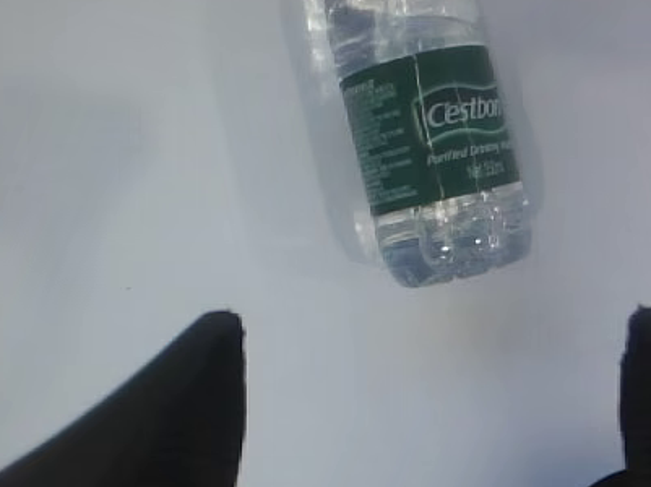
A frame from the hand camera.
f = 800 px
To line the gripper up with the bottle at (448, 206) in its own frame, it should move 0.007 m right and 0.045 m down.
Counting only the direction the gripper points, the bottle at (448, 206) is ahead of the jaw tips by 0.156 m.
